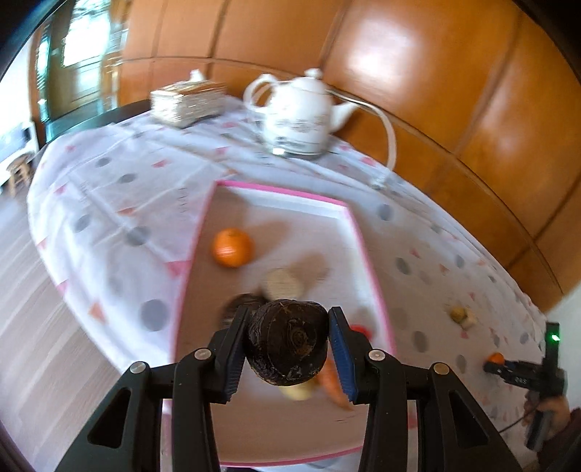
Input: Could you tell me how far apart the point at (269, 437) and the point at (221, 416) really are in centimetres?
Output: 4.2 cm
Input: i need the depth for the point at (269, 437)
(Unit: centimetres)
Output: 13.2 cm
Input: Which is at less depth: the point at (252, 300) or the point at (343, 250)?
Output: The point at (252, 300)
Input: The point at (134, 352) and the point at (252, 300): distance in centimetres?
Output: 12.9 cm
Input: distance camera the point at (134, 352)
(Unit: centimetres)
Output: 15.8 cm
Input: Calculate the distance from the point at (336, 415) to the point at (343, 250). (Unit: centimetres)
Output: 20.1 cm
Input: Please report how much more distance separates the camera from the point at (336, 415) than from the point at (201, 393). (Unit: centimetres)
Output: 10.2 cm
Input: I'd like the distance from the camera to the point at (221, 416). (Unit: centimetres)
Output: 13.5 cm
